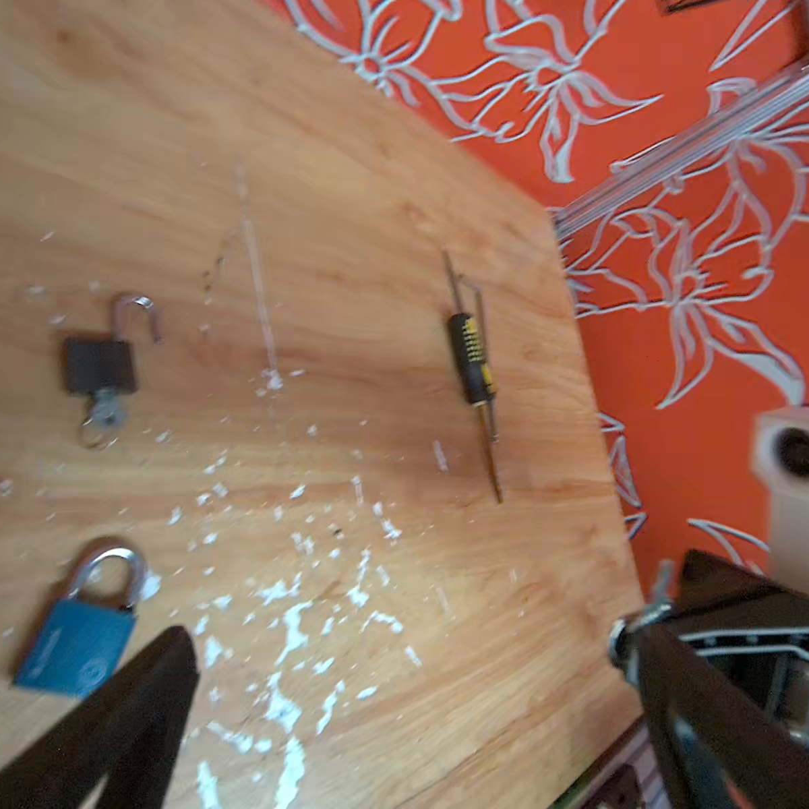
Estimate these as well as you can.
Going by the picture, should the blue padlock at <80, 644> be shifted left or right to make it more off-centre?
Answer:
Left
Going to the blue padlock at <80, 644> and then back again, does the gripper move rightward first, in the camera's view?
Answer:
No
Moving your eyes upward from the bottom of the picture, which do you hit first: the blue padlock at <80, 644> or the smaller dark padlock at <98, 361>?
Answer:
The blue padlock
